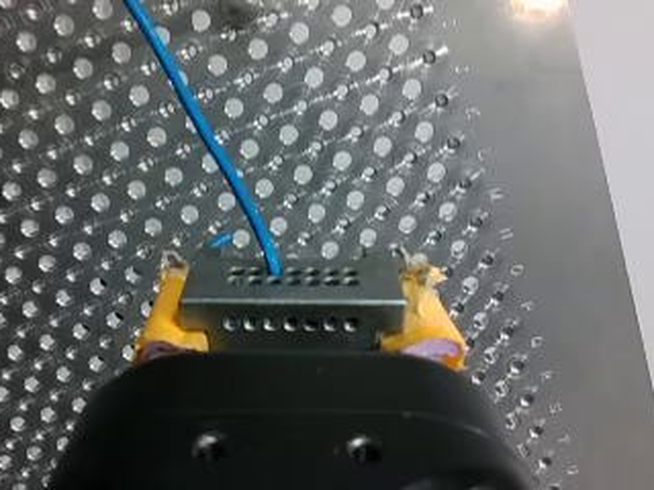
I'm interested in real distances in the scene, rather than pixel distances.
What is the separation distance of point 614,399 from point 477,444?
285 millimetres

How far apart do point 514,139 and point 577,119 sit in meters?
0.029

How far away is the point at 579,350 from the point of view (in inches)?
12.57

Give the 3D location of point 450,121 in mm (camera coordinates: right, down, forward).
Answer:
(57, -57, 288)

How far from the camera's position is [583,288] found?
0.311 m

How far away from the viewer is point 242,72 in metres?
0.281

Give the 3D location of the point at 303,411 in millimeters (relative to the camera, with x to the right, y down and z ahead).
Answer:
(-3, 22, 82)

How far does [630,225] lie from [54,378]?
0.307 metres

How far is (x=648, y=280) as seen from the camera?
1.034ft

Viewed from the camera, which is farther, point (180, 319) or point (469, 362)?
point (469, 362)

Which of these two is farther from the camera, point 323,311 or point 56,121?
point 56,121

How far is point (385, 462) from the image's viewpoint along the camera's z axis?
7.5cm

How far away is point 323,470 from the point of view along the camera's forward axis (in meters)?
0.073

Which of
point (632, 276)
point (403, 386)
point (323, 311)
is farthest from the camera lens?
point (632, 276)

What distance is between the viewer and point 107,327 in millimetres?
320

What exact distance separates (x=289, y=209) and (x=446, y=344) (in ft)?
0.611

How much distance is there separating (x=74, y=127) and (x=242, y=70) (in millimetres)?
86

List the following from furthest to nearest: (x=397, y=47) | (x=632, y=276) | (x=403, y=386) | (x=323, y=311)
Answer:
(x=632, y=276) → (x=397, y=47) → (x=323, y=311) → (x=403, y=386)

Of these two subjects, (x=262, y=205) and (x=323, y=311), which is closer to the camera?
(x=323, y=311)

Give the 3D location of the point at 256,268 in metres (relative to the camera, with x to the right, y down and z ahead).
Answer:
(-0.015, 0.005, 0.133)

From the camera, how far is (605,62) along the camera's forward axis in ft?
0.935

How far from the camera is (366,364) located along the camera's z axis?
91mm

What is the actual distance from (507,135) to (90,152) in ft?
0.647
